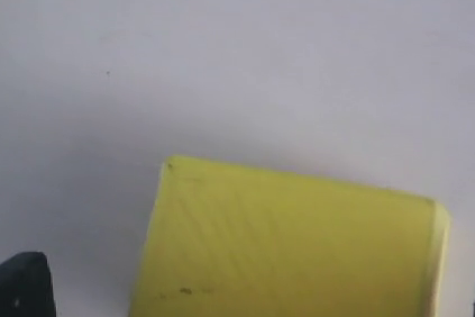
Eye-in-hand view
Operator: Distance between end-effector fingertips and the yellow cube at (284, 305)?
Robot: Looks like 0.5 inches.
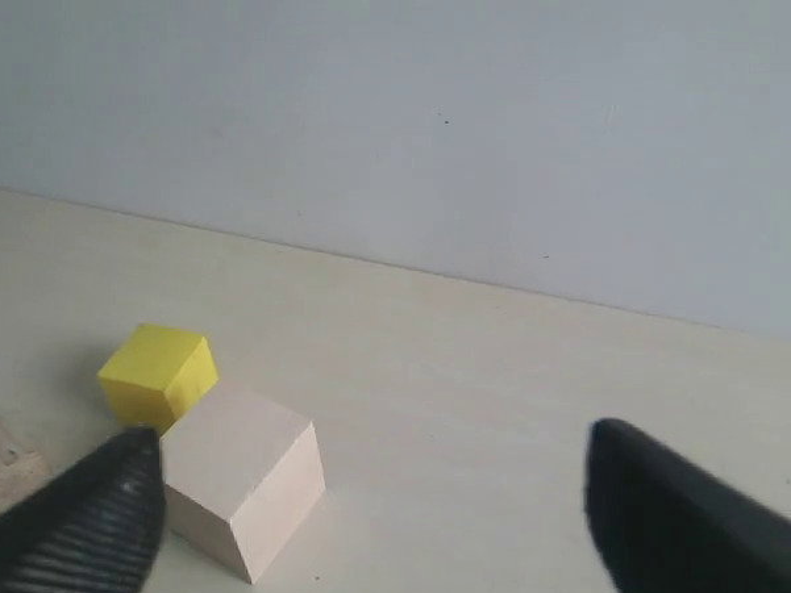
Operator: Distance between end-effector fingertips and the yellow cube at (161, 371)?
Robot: Looks like 15.5 inches.
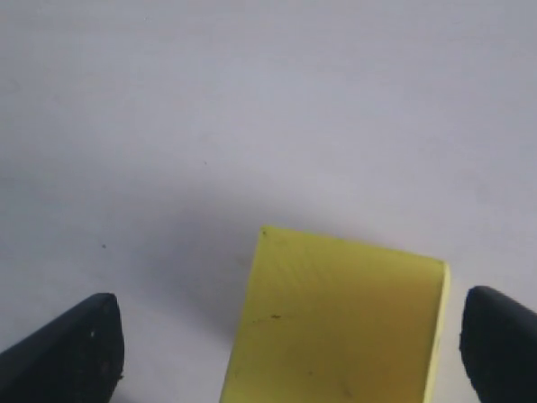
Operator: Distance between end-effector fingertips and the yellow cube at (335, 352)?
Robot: Looks like 0.8 inches.
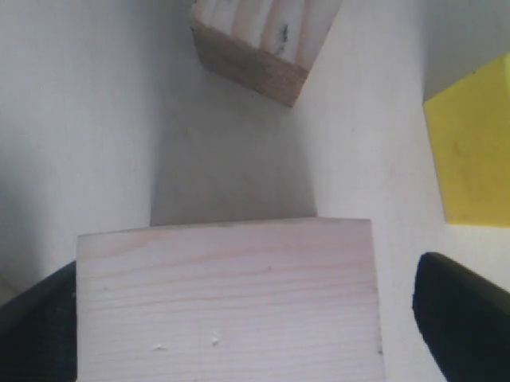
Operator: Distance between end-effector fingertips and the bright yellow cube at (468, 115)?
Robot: Looks like 4.3 inches.
